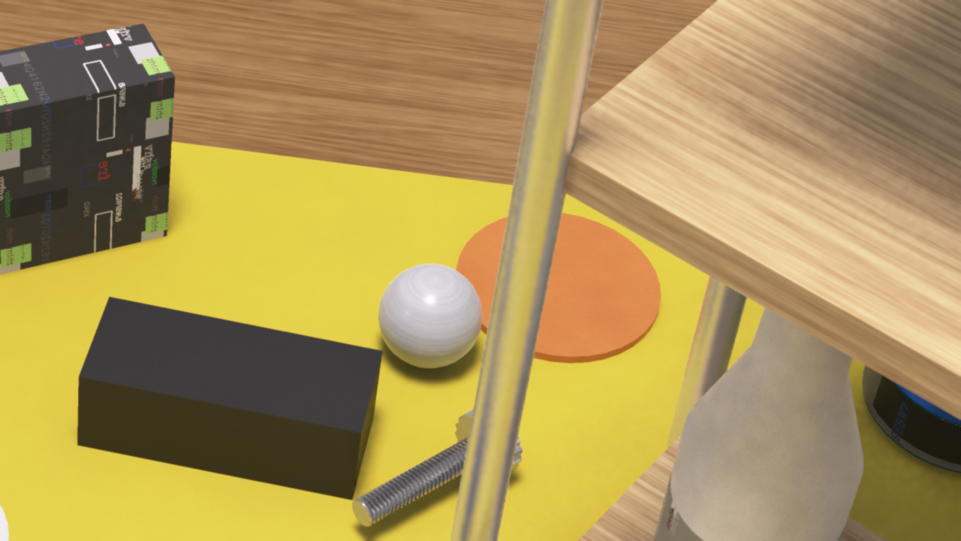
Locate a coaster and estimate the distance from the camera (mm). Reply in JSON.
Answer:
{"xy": [581, 291], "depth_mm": 1082}

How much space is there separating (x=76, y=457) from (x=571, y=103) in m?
0.345

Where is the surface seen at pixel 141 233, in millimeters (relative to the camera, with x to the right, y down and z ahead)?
(-144, -16, 1072)

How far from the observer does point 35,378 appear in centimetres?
101.2

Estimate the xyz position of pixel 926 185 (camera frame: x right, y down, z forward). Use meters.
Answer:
(0.132, -0.025, 0.746)

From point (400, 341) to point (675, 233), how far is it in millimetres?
309

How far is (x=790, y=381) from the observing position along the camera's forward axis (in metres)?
0.781

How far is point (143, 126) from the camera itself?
1.030 m

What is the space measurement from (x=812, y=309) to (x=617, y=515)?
0.285 m

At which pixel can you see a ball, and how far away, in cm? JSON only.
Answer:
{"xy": [430, 315], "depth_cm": 101.4}

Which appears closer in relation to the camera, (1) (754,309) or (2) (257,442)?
(2) (257,442)

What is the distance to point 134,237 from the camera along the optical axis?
3.515ft

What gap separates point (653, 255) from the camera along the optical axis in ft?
3.642

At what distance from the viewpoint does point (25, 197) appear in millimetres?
1028

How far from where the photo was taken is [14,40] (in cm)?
222.5

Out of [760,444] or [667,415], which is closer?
[760,444]

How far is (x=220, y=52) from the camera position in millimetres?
2248

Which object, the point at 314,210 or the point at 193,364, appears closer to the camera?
the point at 193,364

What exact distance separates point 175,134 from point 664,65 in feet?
4.682
